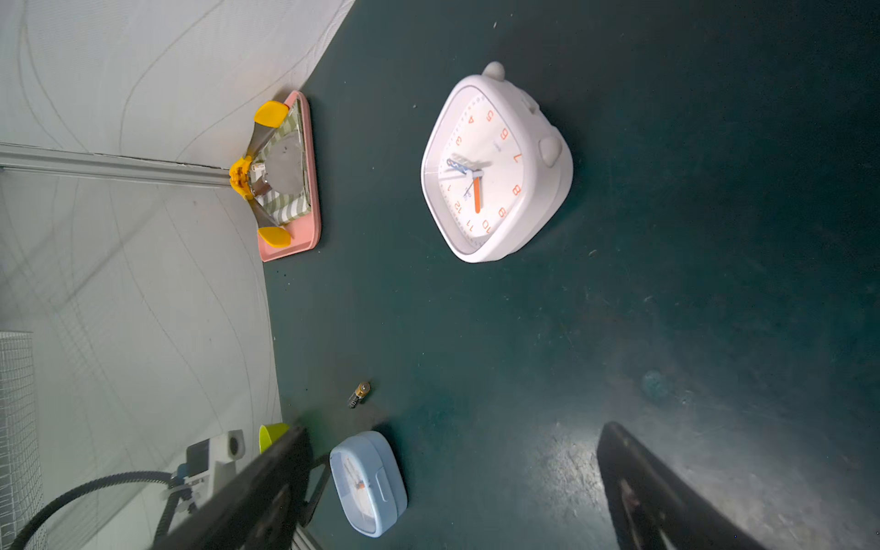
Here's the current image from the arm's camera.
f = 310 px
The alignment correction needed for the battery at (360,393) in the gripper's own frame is 10.8 cm to the left and 21.1 cm down.
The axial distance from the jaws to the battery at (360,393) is 21.4 cm.
